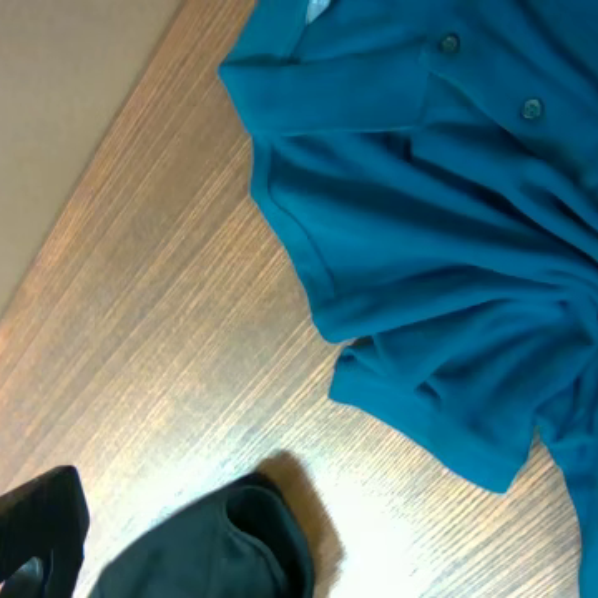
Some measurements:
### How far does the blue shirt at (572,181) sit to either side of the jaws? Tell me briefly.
About 11 centimeters right.

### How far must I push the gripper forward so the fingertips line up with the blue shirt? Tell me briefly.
Roughly 21 centimeters.

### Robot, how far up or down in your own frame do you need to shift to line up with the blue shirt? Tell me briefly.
Just 1 centimeter up.

